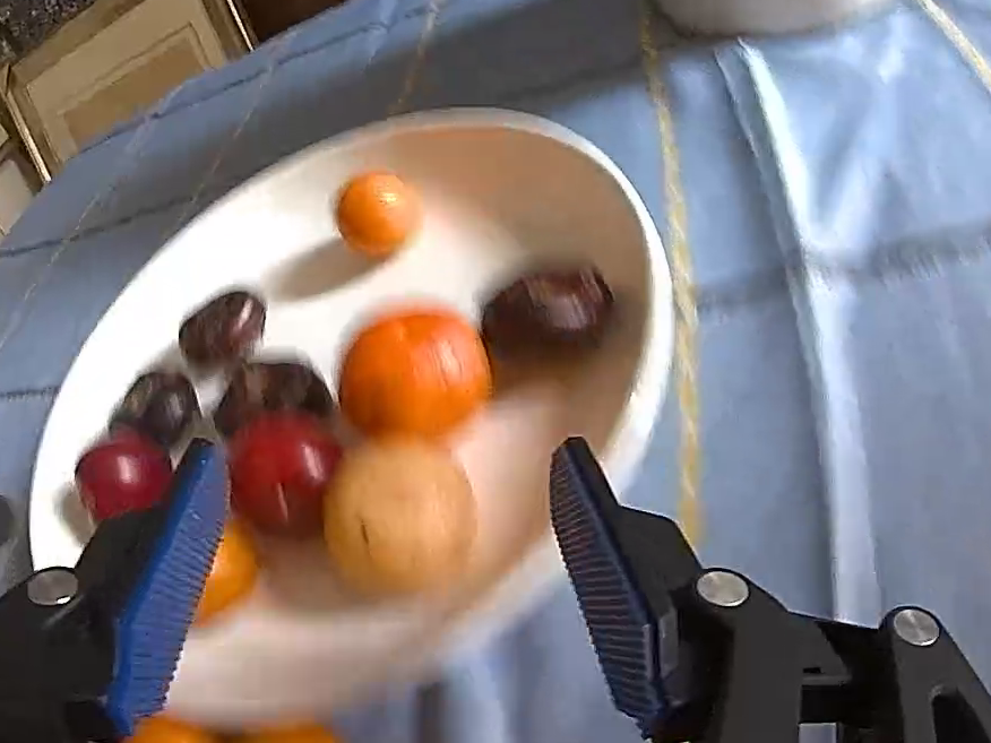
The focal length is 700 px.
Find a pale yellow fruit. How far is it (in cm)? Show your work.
Position in the image: (402, 516)
Endpoints: (324, 520), (479, 520)
Size in the image = 479 − 324 = 155 px
True size ≈ 4.1 cm
Distance = focal length × true size / size in the image = 700 × 4.1 / 155 = 18.5 cm
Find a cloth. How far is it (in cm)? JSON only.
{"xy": [954, 355], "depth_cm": 15.3}
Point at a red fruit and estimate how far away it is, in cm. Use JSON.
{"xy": [283, 474], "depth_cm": 19.6}
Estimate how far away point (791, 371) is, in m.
0.18
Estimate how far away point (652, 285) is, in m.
0.19
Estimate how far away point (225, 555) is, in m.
0.19
